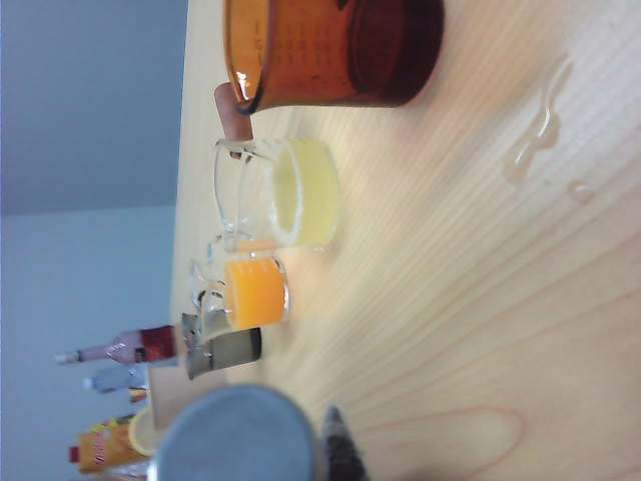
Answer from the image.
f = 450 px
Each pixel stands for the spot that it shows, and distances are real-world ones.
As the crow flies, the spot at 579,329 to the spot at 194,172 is 624mm.
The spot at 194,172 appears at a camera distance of 672mm.
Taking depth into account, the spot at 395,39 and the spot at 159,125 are 2242mm apart.
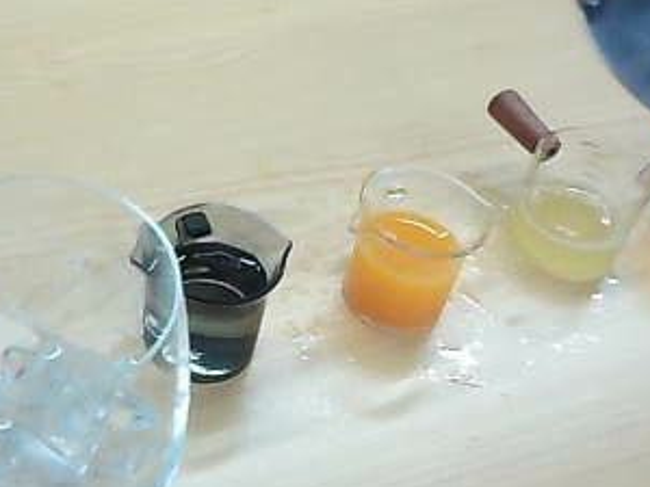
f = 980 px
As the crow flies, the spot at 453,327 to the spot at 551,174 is 117mm.
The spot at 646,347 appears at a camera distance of 512mm.
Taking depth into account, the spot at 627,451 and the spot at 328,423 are 135mm apart.
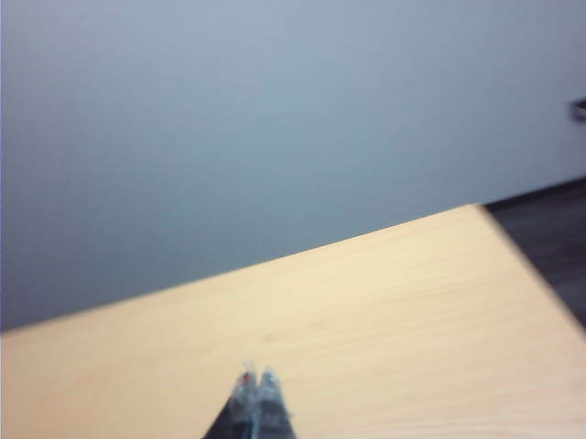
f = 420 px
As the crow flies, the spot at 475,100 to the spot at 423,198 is 452mm.
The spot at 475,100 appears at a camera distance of 1677mm.
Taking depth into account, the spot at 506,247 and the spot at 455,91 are 1272mm apart.
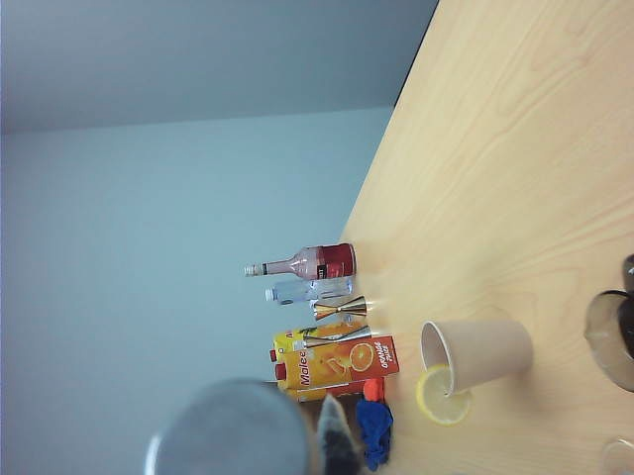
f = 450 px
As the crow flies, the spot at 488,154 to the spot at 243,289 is 1818mm.
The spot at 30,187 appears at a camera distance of 2252mm.
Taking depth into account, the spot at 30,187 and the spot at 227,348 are 1285mm apart.
